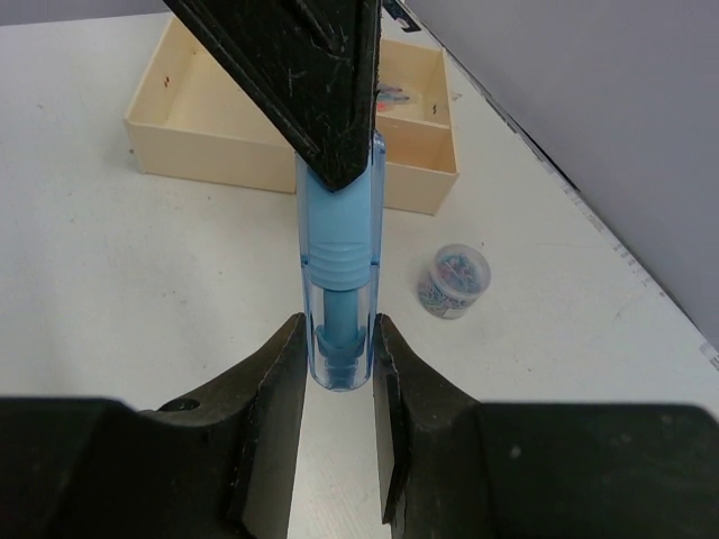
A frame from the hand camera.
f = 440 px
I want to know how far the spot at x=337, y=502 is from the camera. 34.9 centimetres.
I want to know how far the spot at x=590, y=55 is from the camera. 53.9 centimetres.
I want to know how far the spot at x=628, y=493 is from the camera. 3.0 centimetres.
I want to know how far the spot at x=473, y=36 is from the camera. 68.4 centimetres.
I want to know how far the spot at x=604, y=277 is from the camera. 52.4 centimetres.
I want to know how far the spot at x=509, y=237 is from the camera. 52.7 centimetres.
